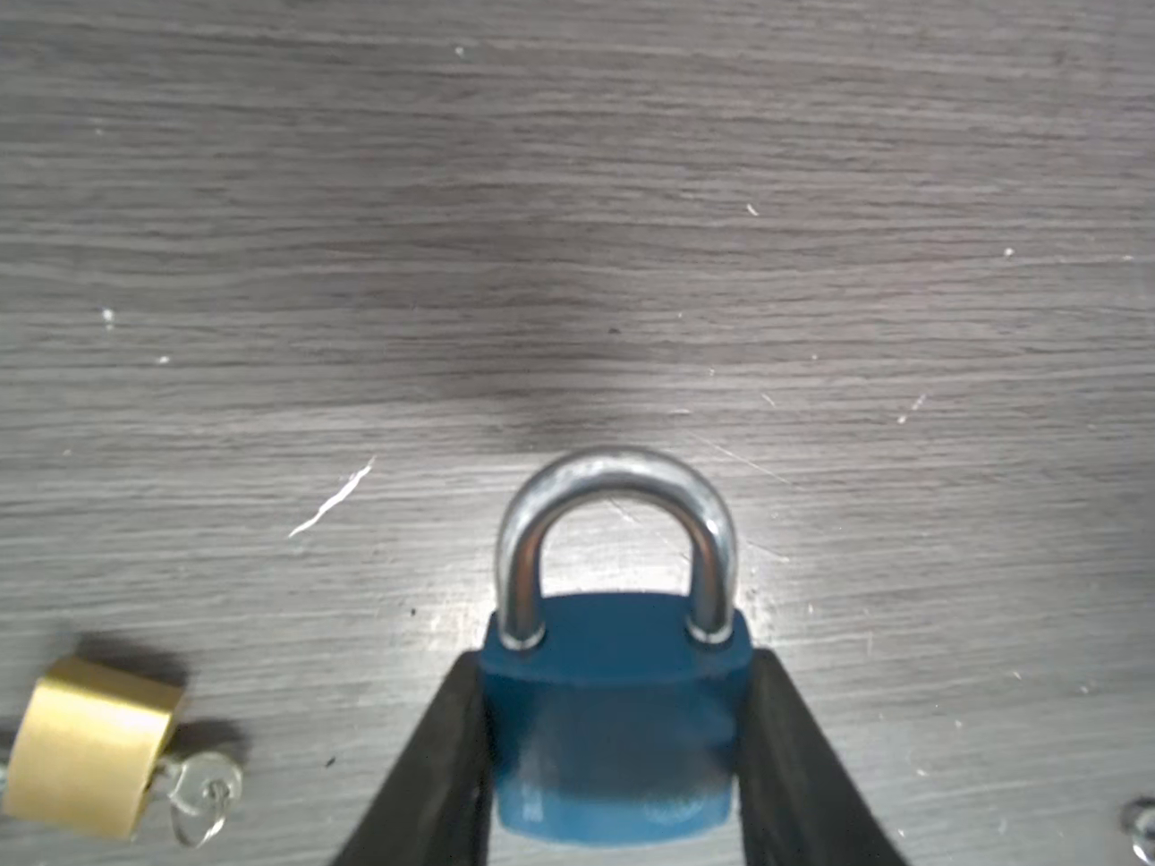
Keeping the blue padlock located at (x=615, y=674) where it is, which way must the brass padlock located at (x=84, y=771) be moved to reach it, right or left?
[A] right
[B] left
Answer:
[A]
To head to the silver shackle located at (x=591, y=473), should the brass padlock located at (x=84, y=771) move down or up in the image?
[A] down
[B] up
Answer:
[B]
i need to know: does the brass padlock located at (x=84, y=771) go farther from the camera or closer to the camera when it's moved to the silver shackle?
[A] farther
[B] closer
Answer:
[B]
The brass padlock located at (x=84, y=771) is fixed in place; which horizontal direction should the silver shackle be shifted to reach it?
[A] left
[B] right
Answer:
[A]
